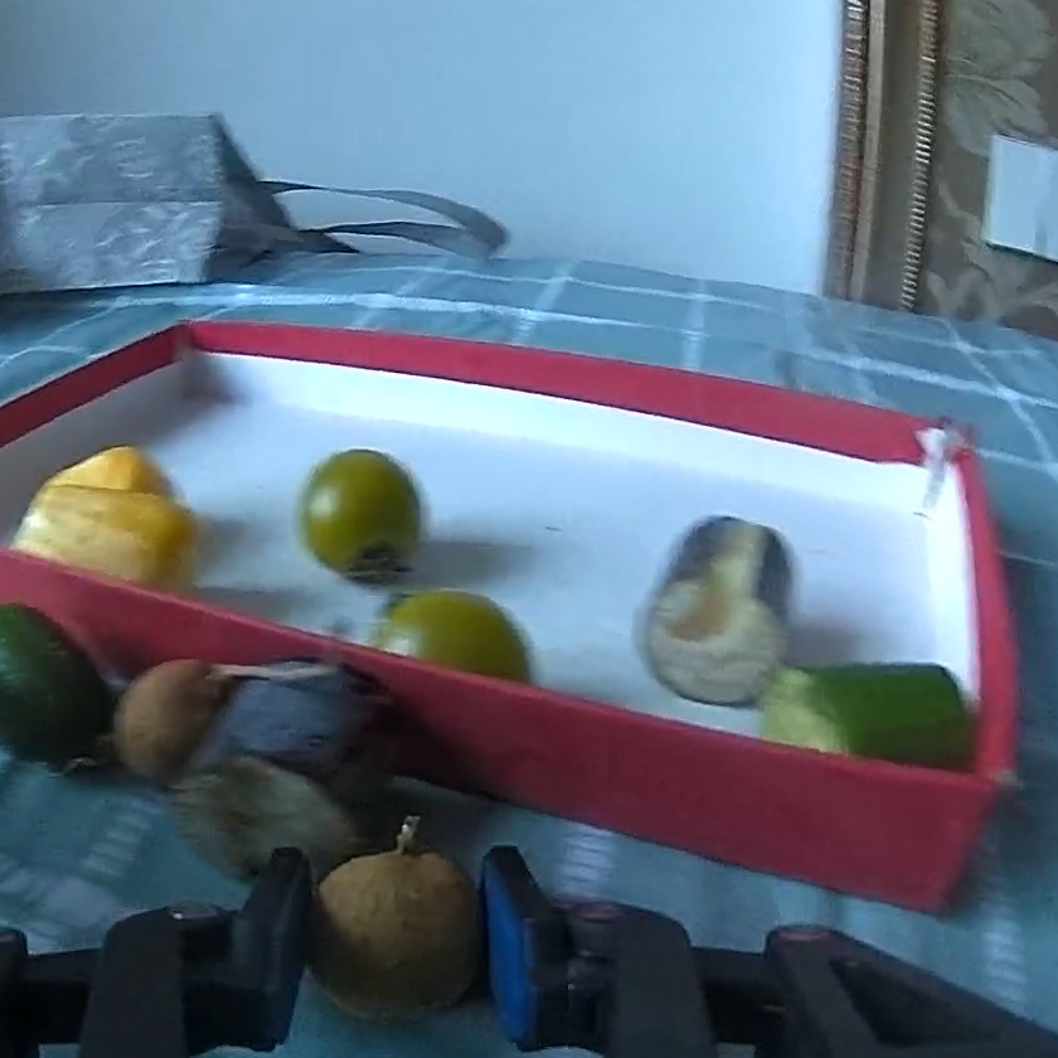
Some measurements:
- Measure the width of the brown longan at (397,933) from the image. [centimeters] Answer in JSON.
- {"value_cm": 2.7}
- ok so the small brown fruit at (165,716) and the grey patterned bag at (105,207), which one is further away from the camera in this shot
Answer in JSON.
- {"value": "grey patterned bag"}
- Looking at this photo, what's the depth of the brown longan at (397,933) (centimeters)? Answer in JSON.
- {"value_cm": 12.6}
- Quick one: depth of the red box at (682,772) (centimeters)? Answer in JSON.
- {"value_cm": 16.5}
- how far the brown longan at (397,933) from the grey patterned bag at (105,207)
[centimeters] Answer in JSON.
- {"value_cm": 58.1}
